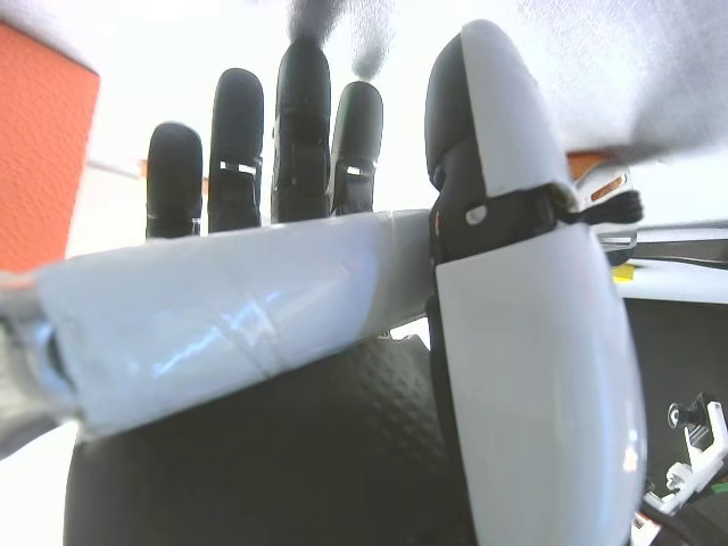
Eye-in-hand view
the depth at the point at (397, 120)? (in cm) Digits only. 16.4
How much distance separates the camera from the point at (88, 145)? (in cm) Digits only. 16.0
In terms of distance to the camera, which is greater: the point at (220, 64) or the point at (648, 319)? point at (648, 319)
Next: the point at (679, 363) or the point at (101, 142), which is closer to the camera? point at (101, 142)
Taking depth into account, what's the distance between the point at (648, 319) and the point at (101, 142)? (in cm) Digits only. 72.5
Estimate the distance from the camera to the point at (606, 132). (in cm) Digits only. 14.3
